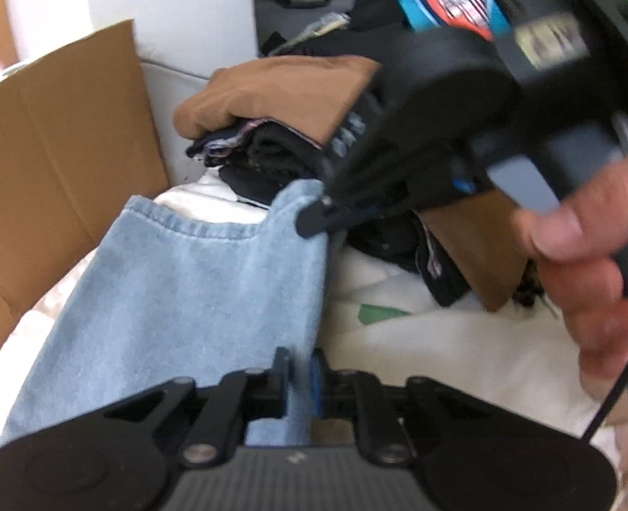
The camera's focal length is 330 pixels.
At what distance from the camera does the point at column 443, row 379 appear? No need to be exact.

~0.17 metres

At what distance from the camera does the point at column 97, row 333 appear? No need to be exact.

~0.20 metres

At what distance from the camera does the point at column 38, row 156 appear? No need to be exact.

~0.19 metres

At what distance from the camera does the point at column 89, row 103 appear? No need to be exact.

~0.20 metres

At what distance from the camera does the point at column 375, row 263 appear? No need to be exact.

~0.23 metres

